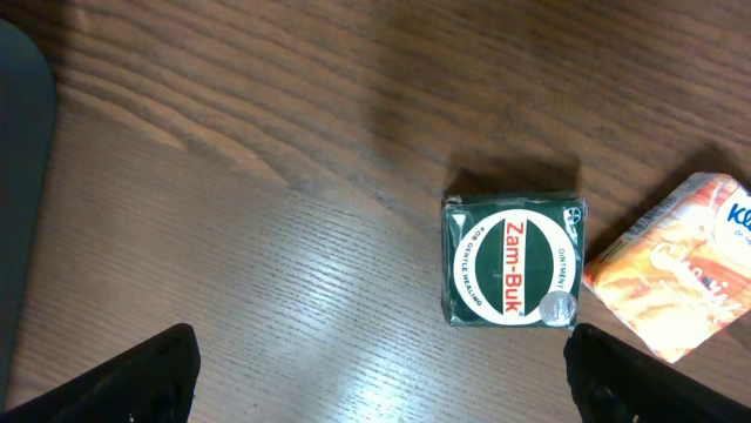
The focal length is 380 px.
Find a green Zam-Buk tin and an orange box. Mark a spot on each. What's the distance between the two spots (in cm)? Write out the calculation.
Green Zam-Buk tin: at (512, 235), depth ≈ 17.2 cm
Orange box: at (669, 276), depth ≈ 16.6 cm
Offset in the image plane ≈ 7.0 cm
Depth offset = 17.2 − 16.6 = 0.6 cm
Straight-line distance = √(offset in the image plane² + depth offset²) = √(7.0² + 0.6²) = 7.0 cm
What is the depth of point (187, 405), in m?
0.095
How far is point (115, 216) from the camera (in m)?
0.221
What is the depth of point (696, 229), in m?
0.162
